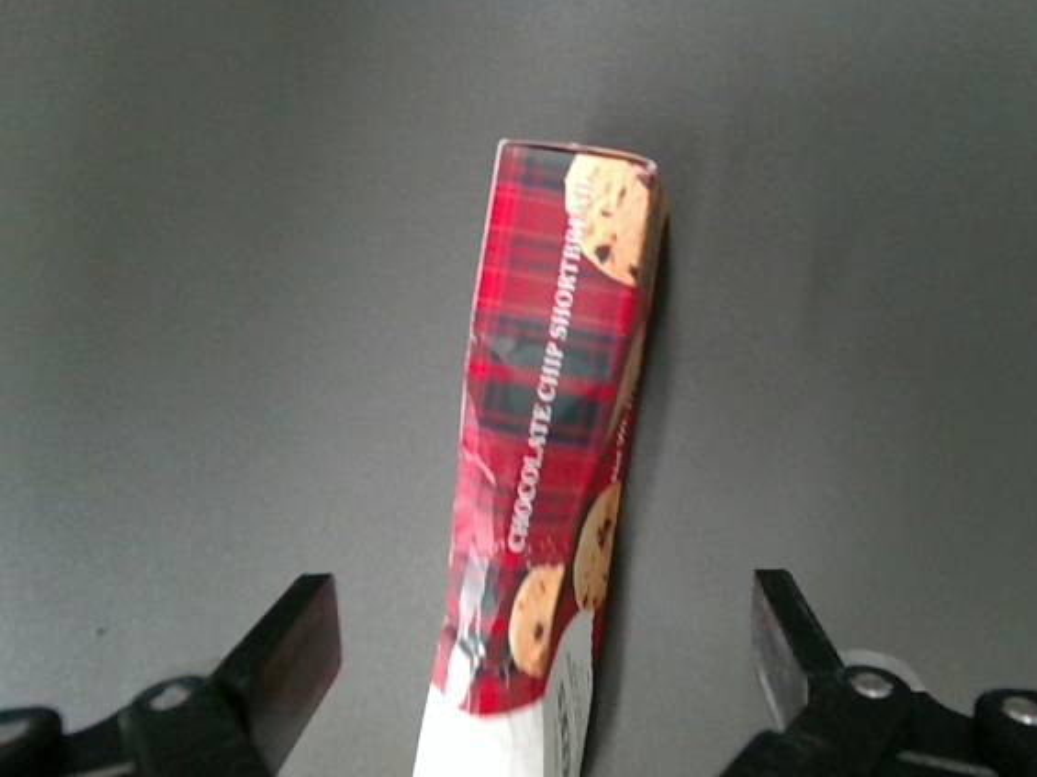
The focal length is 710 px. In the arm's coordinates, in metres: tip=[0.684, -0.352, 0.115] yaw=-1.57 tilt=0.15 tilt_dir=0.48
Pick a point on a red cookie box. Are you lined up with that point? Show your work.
Red cookie box: at (551, 447)
Where the gripper would land: (548, 551)
Error right in the picture: about 0.001 m
Error up in the picture: about 0.026 m
Picture right, in the arm's axes = (cos(yaw), sin(yaw)) = (cos(-1.57), sin(-1.57)) = (0.001, -1.000)
Picture up, in the arm's axes = (-sin(yaw), cos(yaw)) = (1.000, 0.001)
Move = error right * picture right + error up * picture up = 0.001 * (0.001, -1.000) + 0.026 * (1.000, 0.001) = (0.026, -0.001) m
Goal = tip + move = (0.684, -0.352) + (0.026, -0.001) = (0.710, -0.353) m
Length of the move = sqrt(0.026^2 + (-0.001)^2) = 0.026 m
Lined up (within 0.02 m)? 0.026 >= 0.02, so no
